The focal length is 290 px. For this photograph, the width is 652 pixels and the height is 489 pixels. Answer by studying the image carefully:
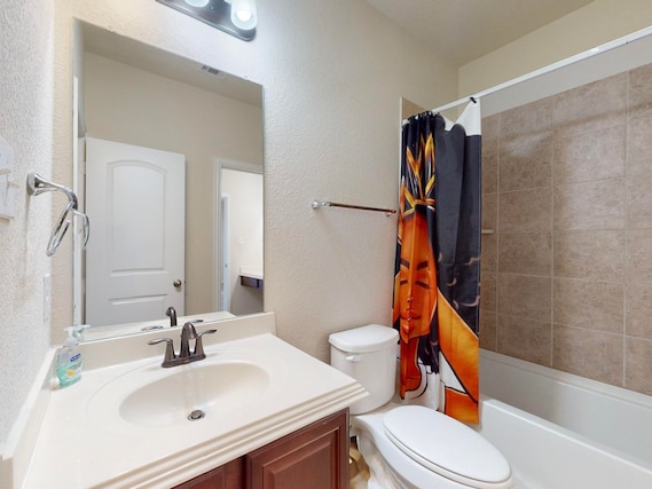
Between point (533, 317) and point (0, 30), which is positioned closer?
point (0, 30)

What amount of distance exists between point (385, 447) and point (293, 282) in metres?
0.76

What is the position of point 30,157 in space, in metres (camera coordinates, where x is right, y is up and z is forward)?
(-0.64, 0.19, 0.63)

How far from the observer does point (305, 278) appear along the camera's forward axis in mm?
1384

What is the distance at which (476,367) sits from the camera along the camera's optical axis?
57.5 inches

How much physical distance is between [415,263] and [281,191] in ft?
2.80

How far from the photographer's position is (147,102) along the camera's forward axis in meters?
1.04

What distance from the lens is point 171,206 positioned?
111 cm

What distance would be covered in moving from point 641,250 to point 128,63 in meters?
2.43

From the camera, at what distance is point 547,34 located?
1.83 meters

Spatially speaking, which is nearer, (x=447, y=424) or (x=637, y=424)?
(x=447, y=424)

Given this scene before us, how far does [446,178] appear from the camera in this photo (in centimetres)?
156

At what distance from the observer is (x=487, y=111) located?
2.13 meters

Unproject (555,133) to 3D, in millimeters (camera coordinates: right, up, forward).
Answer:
(1393, 676, 1814)

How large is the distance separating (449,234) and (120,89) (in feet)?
5.02

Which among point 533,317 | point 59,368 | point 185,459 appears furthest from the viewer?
point 533,317

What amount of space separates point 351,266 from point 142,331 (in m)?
0.97

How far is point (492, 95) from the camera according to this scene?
2.12 m

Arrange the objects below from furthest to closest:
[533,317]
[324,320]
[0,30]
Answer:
[533,317] > [324,320] > [0,30]

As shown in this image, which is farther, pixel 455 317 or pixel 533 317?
pixel 533 317

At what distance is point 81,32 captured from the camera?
920 millimetres

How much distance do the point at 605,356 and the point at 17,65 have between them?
99.6 inches

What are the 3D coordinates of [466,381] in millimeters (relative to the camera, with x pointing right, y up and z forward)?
(694, -678, 1465)
